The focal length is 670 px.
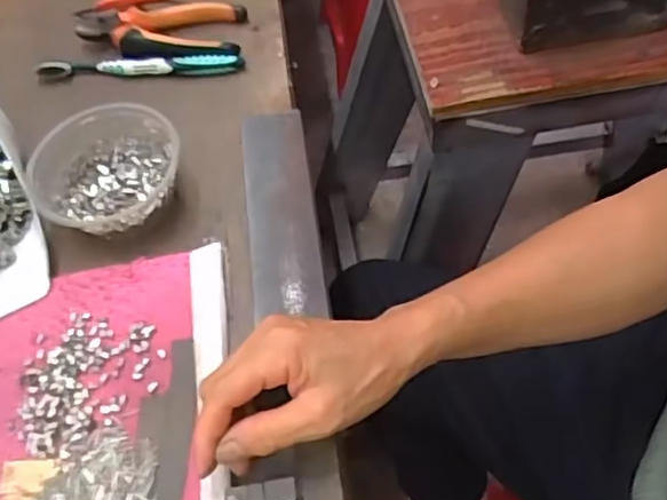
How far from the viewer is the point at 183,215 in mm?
494

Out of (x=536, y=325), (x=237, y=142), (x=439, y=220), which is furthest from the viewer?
(x=439, y=220)

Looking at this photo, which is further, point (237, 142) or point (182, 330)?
point (237, 142)

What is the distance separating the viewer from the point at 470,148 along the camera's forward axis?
629mm

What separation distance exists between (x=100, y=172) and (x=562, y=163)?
0.982 metres

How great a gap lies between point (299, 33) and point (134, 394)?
1.394 metres

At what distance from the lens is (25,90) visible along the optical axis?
1.933 feet

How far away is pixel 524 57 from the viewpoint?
0.593m

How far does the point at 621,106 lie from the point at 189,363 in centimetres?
44.6

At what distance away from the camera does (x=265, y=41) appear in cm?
59.3

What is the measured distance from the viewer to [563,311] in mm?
424

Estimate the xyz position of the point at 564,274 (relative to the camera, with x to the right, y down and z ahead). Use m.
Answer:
(0.142, 0.014, 0.411)

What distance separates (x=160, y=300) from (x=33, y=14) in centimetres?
37.2

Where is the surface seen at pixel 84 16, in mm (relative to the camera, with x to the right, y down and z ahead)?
(-240, -226, 625)

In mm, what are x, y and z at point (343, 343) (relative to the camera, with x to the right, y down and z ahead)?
(6, 50, 370)

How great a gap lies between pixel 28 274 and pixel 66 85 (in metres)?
0.200

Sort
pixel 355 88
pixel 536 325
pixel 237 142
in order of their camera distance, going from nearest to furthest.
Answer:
1. pixel 536 325
2. pixel 237 142
3. pixel 355 88

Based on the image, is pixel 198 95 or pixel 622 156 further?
pixel 622 156

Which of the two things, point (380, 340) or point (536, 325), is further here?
point (536, 325)

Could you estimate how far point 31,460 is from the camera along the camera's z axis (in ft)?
1.330

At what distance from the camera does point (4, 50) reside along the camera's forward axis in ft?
1.996

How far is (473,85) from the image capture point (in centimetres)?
58.5

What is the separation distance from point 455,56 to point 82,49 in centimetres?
34.3
